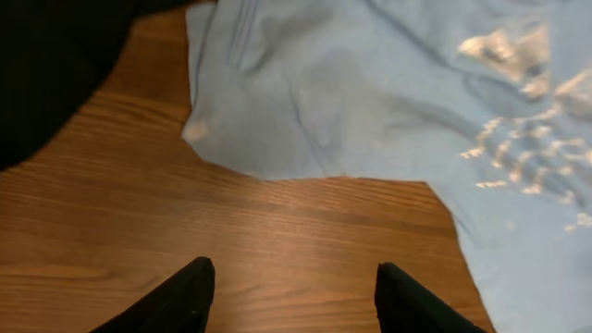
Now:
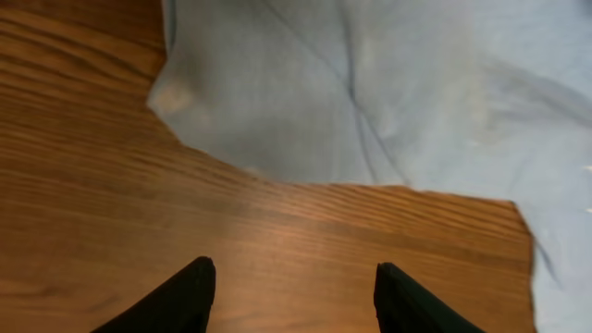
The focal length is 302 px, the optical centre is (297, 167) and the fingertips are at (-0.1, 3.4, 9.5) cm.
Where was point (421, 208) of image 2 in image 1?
[363, 193]
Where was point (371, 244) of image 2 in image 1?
[334, 223]
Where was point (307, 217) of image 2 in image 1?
[286, 205]
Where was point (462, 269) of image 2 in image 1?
[405, 238]
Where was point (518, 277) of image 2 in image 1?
[450, 243]
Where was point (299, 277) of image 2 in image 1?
[286, 252]
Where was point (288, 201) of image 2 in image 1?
[271, 194]
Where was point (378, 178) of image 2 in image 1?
[326, 172]
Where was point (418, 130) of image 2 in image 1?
[344, 139]
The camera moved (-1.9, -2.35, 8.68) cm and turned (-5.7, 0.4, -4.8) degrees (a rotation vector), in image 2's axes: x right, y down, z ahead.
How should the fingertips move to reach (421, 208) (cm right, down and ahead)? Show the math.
Match in image 1: (363, 193)
Lens distortion: small
Corrected for the turn = (363, 193) rotated by (5.7, -0.4, 4.8) degrees = (359, 168)
Disparity in x = 359 − 421 = -62 px
Pixels from centre = 359 − 297 = 62 px
Depth = (focal length × move right − pixels from centre × move ahead) / disparity = (302 × (-1.9) − 62 × 8.68) / (-62) = (-573.8 − 538.16) / (-62) = -1111.96 / (-62) = 17.9 cm
Right of the camera = (x − centre x) × depth / focal length = (421 − 297) × 17.9 / 302 = 7.3 cm
Down from the camera = (y − centre y) × depth / focal length = (208 − 167) × 17.9 / 302 = 2.4 cm
Offset = (right, down, depth) − fingertips = (7.3, 2.4, 17.9) − (-0.1, 3.4, 9.5) = (7.4, -1.0, 8.4) cm
Is that point where the fingertips would close? no
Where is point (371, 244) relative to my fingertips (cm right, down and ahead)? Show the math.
Match in image 1: (334, 223)
Lens distortion: small
Corrected for the turn = (334, 223) rotated by (5.7, -0.4, 4.8) degrees = (328, 195)
Disparity in y = 195 − 244 = -49 px
Pixels from centre = 195 − 167 = 28 px
Depth = (focal length × move down − pixels from centre × move ahead) / disparity = (302 × (-2.35) − 28 × 8.68) / (-49) = (-709.7 − 243.04) / (-49) = -952.74 / (-49) = 19.4 cm
Right of the camera = (x − centre x) × depth / focal length = (371 − 297) × 19.4 / 302 = 4.8 cm
Down from the camera = (y − centre y) × depth / focal length = (244 − 167) × 19.4 / 302 = 4.9 cm
Offset = (right, down, depth) − fingertips = (4.8, 4.9, 19.4) − (-0.1, 3.4, 9.5) = (4.9, 1.5, 9.9) cm
Is that point where the fingertips would close? no
